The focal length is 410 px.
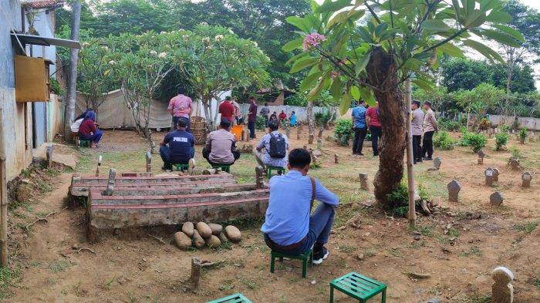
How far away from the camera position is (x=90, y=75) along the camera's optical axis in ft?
44.7

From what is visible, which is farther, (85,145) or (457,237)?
(85,145)

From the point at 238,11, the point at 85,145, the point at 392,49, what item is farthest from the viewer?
the point at 238,11

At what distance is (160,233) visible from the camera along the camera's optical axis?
4.32 meters

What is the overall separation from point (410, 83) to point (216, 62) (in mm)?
7926

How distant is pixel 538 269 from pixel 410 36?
2267 mm

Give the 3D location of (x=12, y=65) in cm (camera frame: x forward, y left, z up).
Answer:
(574, 363, 122)

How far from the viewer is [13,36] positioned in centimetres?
577

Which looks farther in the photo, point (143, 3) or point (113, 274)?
point (143, 3)

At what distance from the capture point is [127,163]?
9.02 metres

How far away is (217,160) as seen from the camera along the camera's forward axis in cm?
700

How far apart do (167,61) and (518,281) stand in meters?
10.8

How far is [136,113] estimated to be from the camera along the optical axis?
46.8 ft

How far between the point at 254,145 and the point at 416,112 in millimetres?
5246

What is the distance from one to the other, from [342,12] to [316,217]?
1.88 m

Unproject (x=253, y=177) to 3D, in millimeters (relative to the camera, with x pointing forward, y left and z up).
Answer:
(7871, 321, -508)

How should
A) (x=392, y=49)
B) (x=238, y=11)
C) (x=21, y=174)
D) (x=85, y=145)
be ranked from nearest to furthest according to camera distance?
(x=392, y=49), (x=21, y=174), (x=85, y=145), (x=238, y=11)

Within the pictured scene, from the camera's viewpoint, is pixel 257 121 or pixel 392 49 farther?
pixel 257 121

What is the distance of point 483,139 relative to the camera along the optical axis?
40.2 feet

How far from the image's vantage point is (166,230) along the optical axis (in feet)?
14.3

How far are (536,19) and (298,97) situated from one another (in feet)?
58.9

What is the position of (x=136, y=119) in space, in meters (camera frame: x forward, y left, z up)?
(13.43, 4.42, 1.07)

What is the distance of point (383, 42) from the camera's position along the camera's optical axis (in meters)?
3.78
